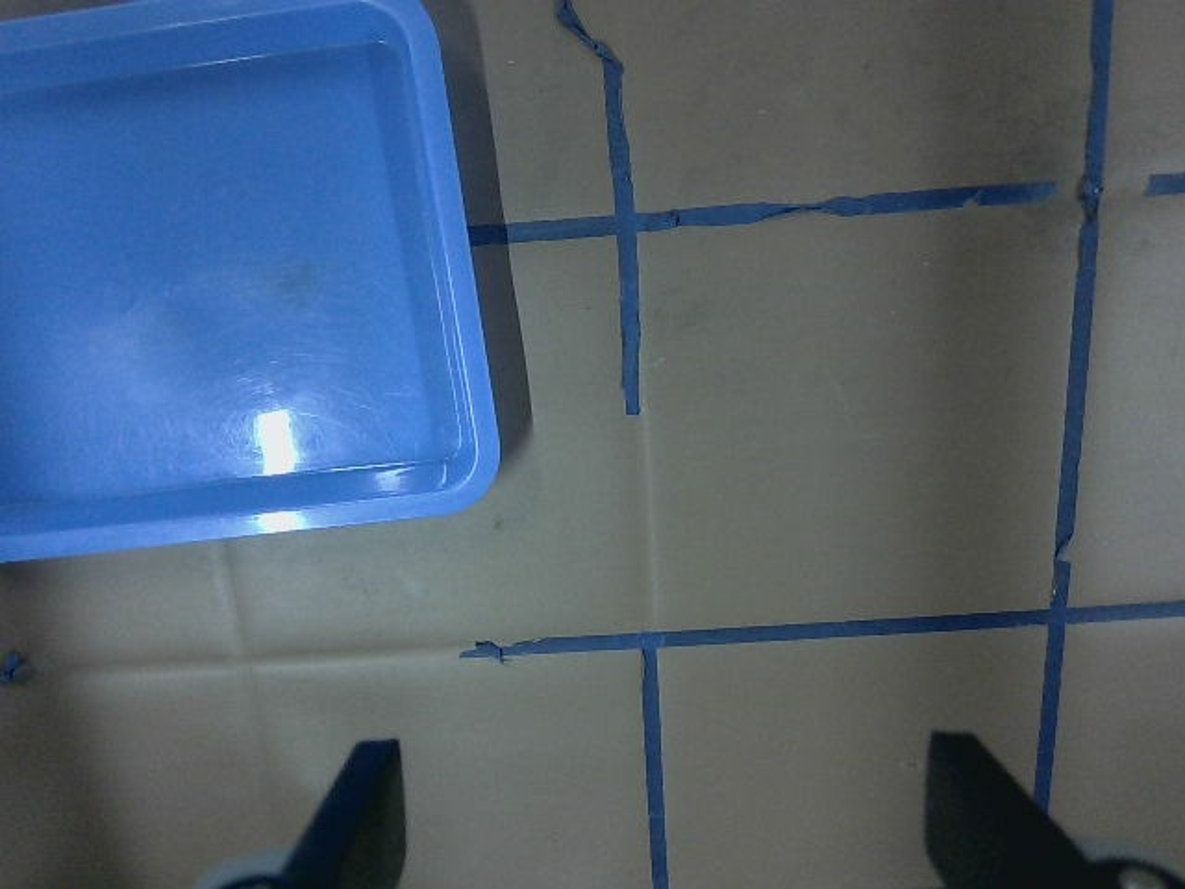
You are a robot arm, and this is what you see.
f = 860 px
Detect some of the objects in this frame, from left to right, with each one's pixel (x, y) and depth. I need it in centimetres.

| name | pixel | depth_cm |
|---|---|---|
| blue tape strip | [13, 669] | 52.6 |
| blue plastic tray | [237, 295] | 46.0 |
| blue tape strip | [613, 71] | 42.5 |
| blue tape strip | [650, 658] | 51.3 |
| blue tape strip | [947, 199] | 43.8 |
| blue tape strip | [1093, 184] | 43.5 |
| blue tape strip | [1147, 610] | 49.7 |

